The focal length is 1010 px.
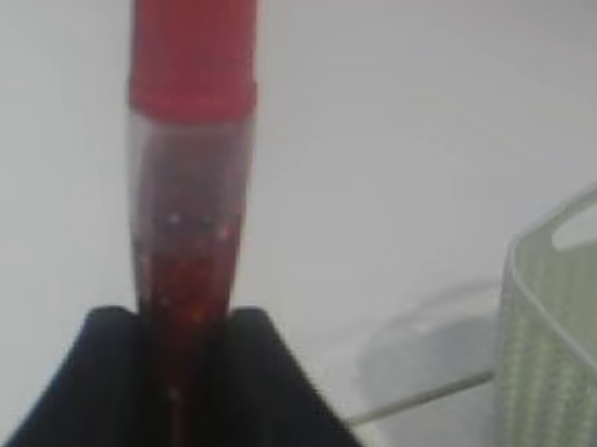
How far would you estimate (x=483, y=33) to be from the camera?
0.736 meters

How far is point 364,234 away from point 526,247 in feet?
0.518

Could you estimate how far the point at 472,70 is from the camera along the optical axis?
0.683m

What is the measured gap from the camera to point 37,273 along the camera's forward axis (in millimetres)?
456

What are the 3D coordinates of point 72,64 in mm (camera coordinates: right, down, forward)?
(-144, -101, 631)

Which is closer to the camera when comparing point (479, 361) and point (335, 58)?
point (479, 361)

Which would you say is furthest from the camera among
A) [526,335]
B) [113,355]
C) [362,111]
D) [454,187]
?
[362,111]

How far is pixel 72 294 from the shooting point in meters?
0.447

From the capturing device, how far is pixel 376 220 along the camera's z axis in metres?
0.524

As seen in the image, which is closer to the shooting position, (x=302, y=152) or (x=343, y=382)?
(x=343, y=382)

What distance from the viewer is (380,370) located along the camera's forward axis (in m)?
0.434

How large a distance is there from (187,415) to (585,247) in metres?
0.292

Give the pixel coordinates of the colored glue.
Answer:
(193, 66)

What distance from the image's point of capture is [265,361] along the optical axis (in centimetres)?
10.4

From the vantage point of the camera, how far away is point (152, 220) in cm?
10.6

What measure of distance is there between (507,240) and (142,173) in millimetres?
436

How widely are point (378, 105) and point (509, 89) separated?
9.3cm

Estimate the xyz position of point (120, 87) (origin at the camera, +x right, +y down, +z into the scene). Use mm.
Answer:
(-110, -84, 614)
